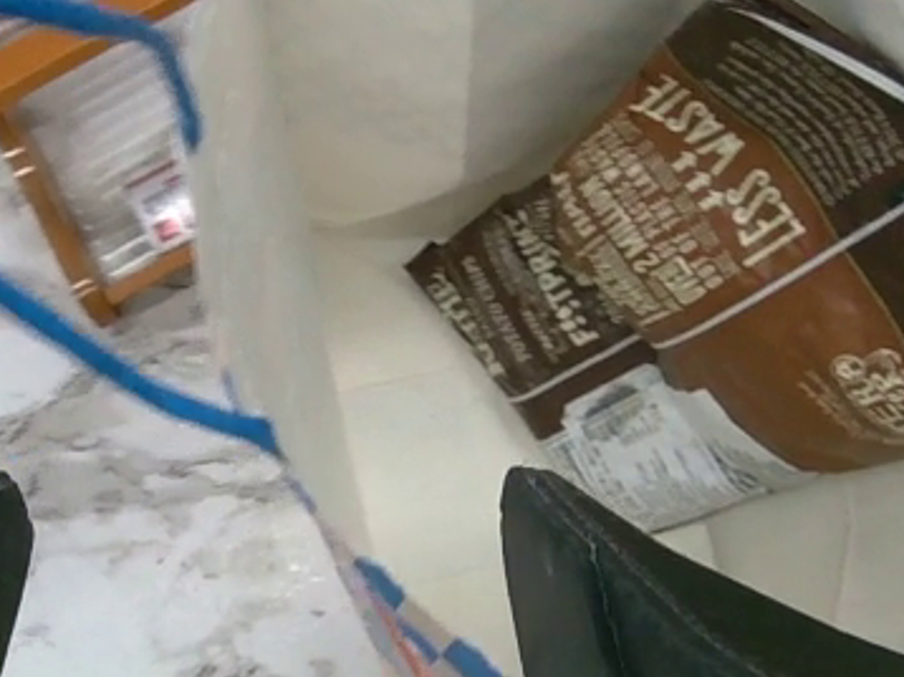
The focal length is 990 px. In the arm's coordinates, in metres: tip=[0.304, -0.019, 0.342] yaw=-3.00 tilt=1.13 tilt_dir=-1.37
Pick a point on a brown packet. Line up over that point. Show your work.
Brown packet: pixel (859, 289)
Going straight down, the gripper lands at: (374, 577)
Gap right in the picture: about 0.155 m
Gap up in the picture: about 0.075 m
Picture right, in the arm's axes = (cos(yaw), sin(yaw)) = (cos(-3.00), sin(-3.00)) = (-0.990, -0.141)
Picture up, in the arm's axes = (-sin(yaw), cos(yaw)) = (0.141, -0.990)
Move = gap right * picture right + gap up * picture up = 0.155 * (-0.990, -0.141) + 0.075 * (0.141, -0.990) = (-0.143, -0.096) m
Goal = tip + move = (0.304, -0.019) + (-0.143, -0.096) = (0.161, -0.115) m
Distance to move = sqrt((-0.143)^2 + (-0.096)^2) = 0.172 m
Lined up already (within 0.02 m)? 0.172 >= 0.02, so no
